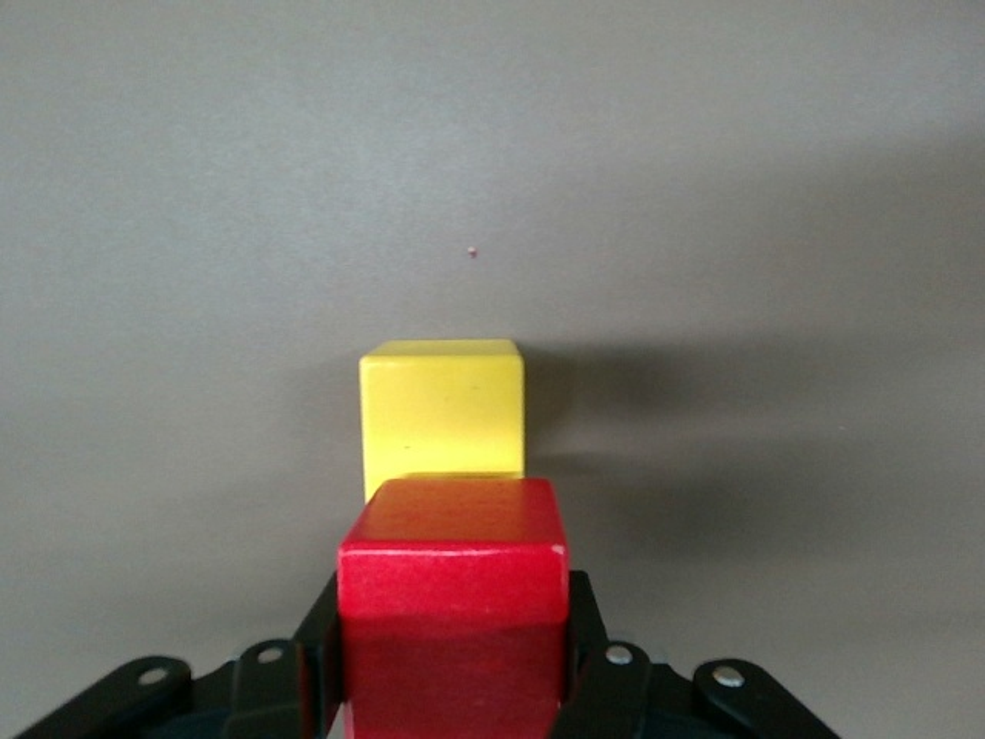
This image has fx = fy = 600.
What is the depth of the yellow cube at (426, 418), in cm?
17.3
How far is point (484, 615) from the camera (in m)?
0.128
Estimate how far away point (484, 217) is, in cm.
21.0
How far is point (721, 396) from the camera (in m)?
0.225
